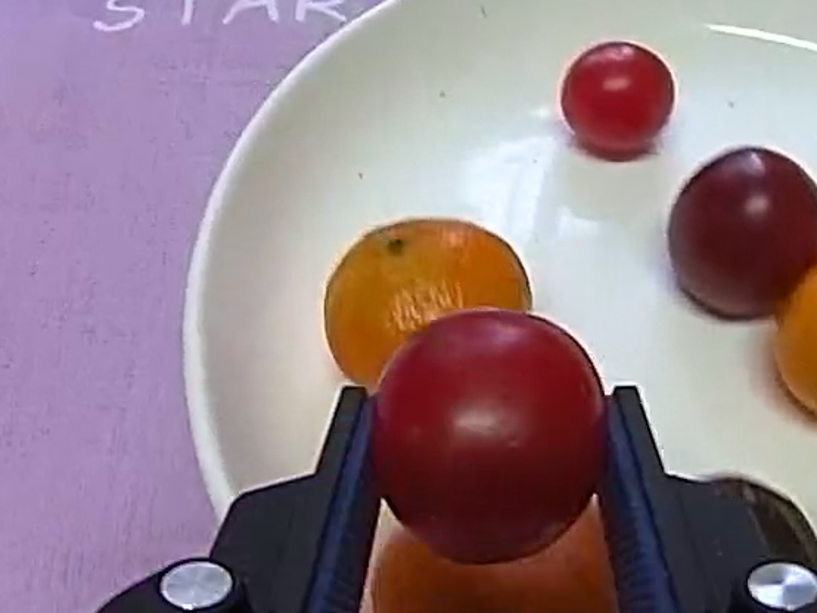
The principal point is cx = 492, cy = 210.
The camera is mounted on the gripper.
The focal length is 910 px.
- Assuming the axes x right, y up, z backward, what is the location of the mandarin in centimeters relative to the camera?
= (-1.3, -1.9, -17.5)
